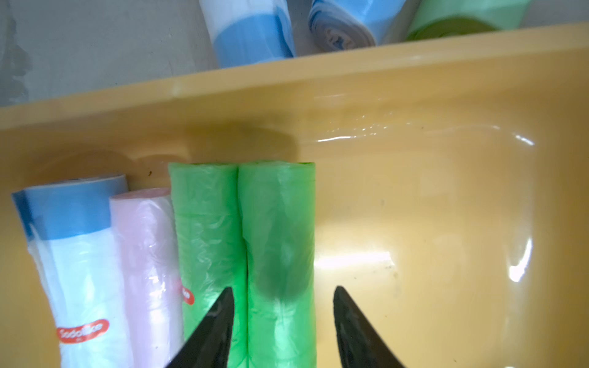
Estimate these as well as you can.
Prompt: would 0.012 m of forward travel leave the gripper short of the pale pink roll at (144, 254)
Reply YES or NO.
Response: YES

Prompt: Which direction and how far sideways to align the fingertips with the pale pink roll at (144, 254)?
Response: That's 0.082 m to the left.

